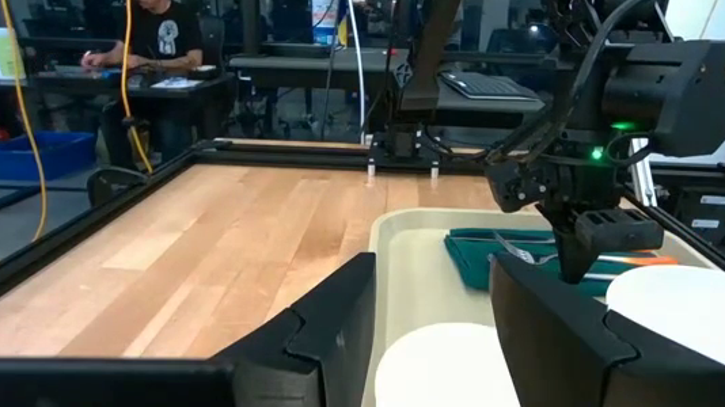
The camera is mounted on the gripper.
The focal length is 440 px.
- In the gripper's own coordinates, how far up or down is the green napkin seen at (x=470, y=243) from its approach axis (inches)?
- down by 6.6 in
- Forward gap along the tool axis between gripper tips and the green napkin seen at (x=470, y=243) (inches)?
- ~13.9 in
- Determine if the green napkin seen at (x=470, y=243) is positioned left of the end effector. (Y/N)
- N
